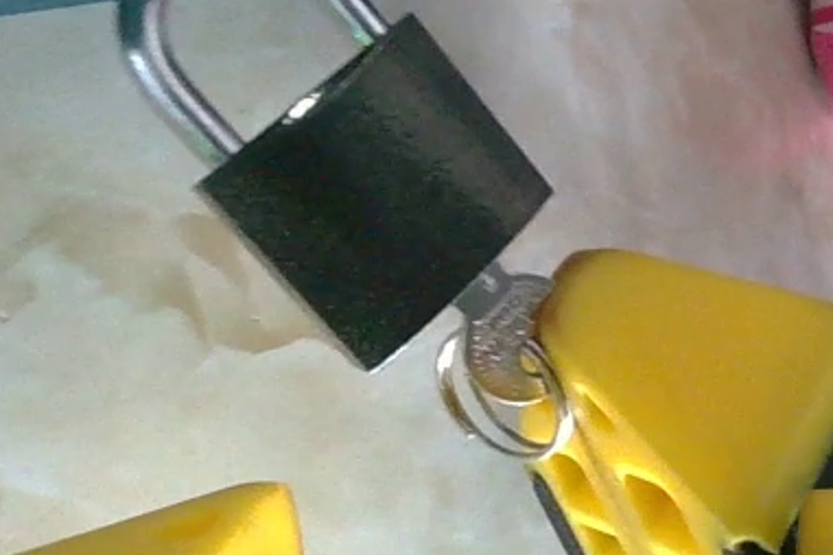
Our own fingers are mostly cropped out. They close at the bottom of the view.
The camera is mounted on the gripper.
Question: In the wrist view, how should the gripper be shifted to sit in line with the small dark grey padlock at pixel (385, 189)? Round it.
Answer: left 2 centimeters and up 3 centimeters

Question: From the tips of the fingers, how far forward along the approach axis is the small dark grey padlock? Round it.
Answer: approx. 2 centimeters

